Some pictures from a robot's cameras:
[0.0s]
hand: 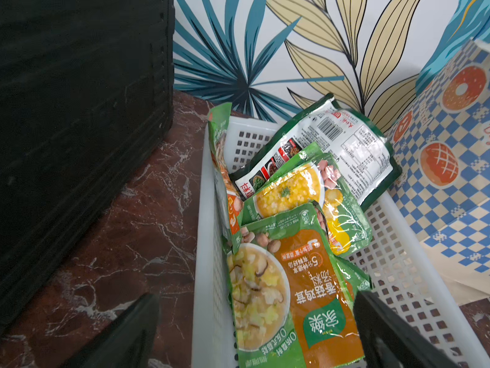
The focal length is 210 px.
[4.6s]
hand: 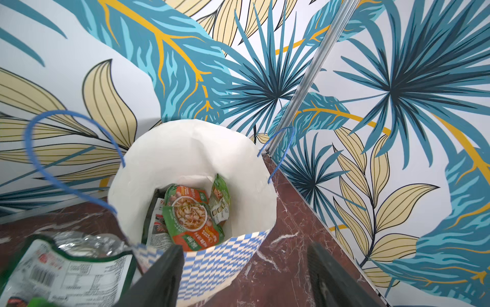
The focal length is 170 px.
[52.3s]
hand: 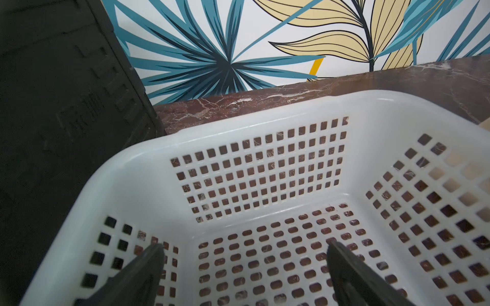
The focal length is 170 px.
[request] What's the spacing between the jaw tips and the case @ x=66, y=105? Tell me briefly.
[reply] Around 165 mm, I'd say.
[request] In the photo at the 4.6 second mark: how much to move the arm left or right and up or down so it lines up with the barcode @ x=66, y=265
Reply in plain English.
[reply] Needs 259 mm to the left and 161 mm down to point at the barcode @ x=66, y=265.
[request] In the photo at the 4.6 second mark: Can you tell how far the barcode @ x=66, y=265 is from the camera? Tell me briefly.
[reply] About 249 mm from the camera.
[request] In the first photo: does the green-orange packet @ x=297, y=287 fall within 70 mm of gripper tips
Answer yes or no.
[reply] no
